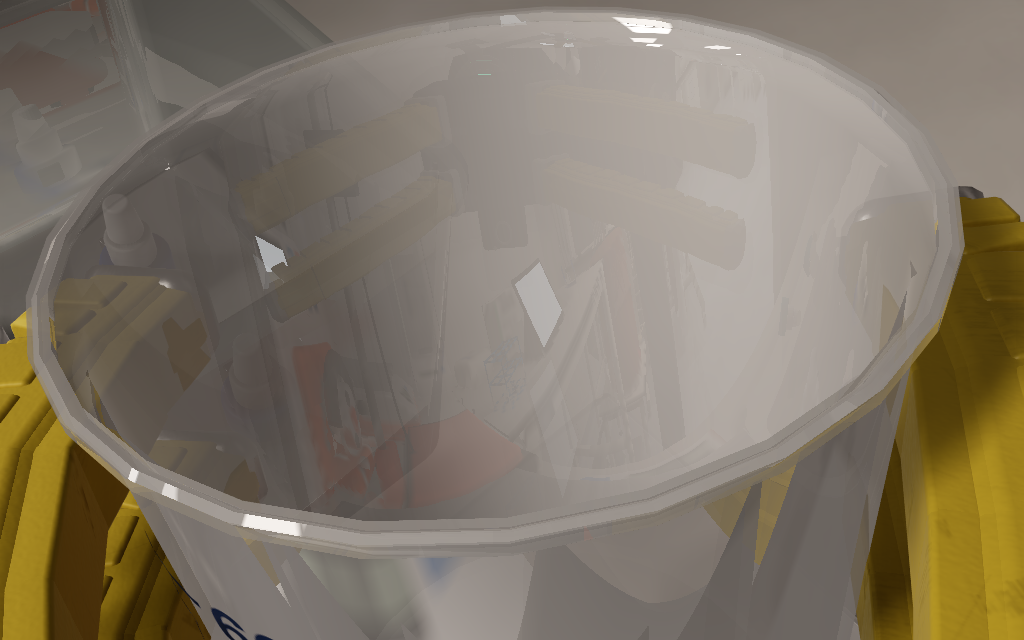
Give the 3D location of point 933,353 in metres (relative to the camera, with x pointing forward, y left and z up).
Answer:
(0.102, -0.044, -0.004)

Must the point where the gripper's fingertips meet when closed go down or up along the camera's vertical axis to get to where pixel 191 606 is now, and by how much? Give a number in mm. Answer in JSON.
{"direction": "down", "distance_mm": 31}

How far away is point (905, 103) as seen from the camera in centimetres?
52.4

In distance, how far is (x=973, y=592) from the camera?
7.5 centimetres

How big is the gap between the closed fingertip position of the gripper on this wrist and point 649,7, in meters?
0.452

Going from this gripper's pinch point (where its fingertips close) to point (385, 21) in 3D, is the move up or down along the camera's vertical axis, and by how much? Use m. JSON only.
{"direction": "up", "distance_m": 0.168}

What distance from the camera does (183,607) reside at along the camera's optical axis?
0.127 metres

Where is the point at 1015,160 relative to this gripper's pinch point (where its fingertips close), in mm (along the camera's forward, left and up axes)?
(359, -259, 90)

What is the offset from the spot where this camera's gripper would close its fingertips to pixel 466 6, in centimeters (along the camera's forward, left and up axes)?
(39.2, 2.7, 18.0)

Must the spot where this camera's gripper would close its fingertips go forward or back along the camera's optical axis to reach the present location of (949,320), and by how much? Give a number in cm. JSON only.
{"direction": "back", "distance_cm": 4.0}

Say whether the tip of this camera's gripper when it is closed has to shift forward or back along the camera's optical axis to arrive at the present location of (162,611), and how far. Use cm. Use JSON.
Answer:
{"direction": "back", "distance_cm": 2.3}

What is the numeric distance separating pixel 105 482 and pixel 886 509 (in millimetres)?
96

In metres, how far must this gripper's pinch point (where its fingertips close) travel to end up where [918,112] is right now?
0.447

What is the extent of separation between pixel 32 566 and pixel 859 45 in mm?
548

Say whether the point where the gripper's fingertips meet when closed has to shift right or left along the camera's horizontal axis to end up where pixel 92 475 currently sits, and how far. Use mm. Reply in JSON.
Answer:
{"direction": "left", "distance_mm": 49}

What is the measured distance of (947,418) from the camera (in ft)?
0.306

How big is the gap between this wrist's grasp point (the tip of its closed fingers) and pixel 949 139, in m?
0.440

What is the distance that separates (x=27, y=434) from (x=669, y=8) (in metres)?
0.506

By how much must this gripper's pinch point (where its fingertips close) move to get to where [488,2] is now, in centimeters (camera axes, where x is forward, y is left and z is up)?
(39.5, 1.5, 18.4)

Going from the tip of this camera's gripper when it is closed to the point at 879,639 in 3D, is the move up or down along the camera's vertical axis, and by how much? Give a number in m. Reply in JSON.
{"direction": "down", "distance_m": 0.029}
